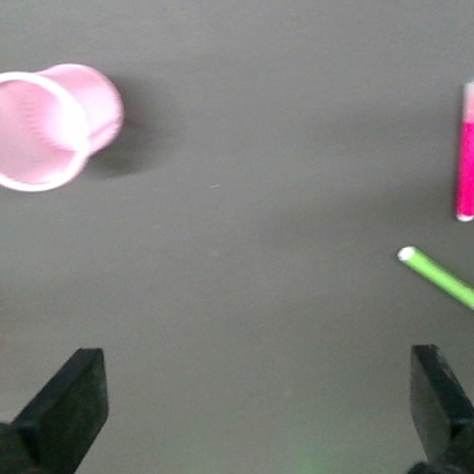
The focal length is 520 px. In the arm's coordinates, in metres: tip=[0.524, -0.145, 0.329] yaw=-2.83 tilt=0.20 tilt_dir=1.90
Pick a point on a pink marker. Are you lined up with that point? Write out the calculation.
Pink marker: pixel (471, 154)
Going straight down, the gripper lands at: (280, 146)
Error right in the image ≈ 0.178 m
Error up in the image ≈ -0.009 m
Image right, in the arm's axes = (cos(yaw), sin(yaw)) = (cos(-2.83), sin(-2.83)) = (-0.952, -0.307)
Image up, in the arm's axes = (-sin(yaw), cos(yaw)) = (0.307, -0.952)
Move = error right × image right + error up × image up = 0.178 × (-0.952, -0.307) + (-0.009) × (0.307, -0.952) = (-0.172, -0.046) m
Target = tip + move = (0.524, -0.145) + (-0.172, -0.046) = (0.352, -0.191) m
Length of the move = √((-0.172)² + (-0.046)²) = 0.178 m
Lined up (within 0.02 m)? 0.178 ≥ 0.02, so no
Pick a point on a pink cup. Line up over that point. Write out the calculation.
Pink cup: pixel (39, 127)
Going straight down, the gripper lands at: (280, 146)
Error right in the image ≈ -0.219 m
Error up in the image ≈ 0.024 m
Image right, in the arm's axes = (cos(yaw), sin(yaw)) = (cos(-2.83), sin(-2.83)) = (-0.952, -0.307)
Image up, in the arm's axes = (-sin(yaw), cos(yaw)) = (0.307, -0.952)
Move = error right × image right + error up × image up = -0.219 × (-0.952, -0.307) + 0.024 × (0.307, -0.952) = (0.216, 0.044) m
Target = tip + move = (0.524, -0.145) + (0.216, 0.044) = (0.740, -0.101) m
Length of the move = √(0.216² + 0.044²) = 0.220 m
Lined up before moving (within 0.02 m)? 0.220 ≥ 0.02, so no
